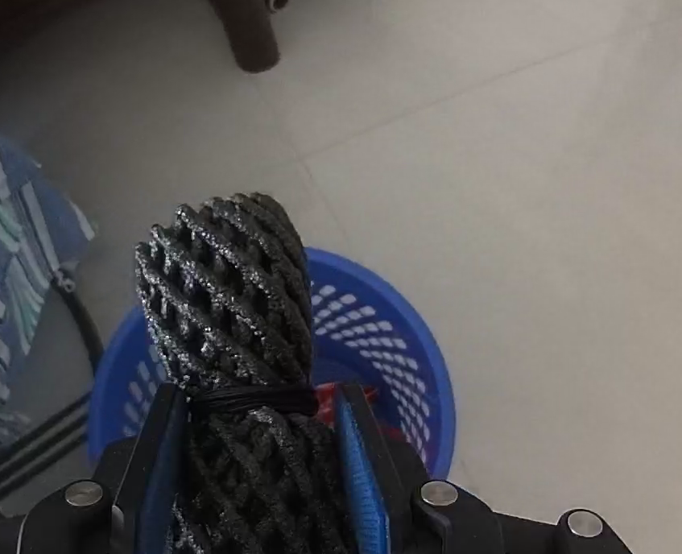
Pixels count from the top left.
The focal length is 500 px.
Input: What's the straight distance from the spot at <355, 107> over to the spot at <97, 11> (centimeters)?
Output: 60.4 cm
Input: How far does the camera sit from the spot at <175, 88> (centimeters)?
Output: 73.6 cm
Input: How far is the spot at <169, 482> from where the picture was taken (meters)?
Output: 0.090 m
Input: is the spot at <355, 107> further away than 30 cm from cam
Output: yes
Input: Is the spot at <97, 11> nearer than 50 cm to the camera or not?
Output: no
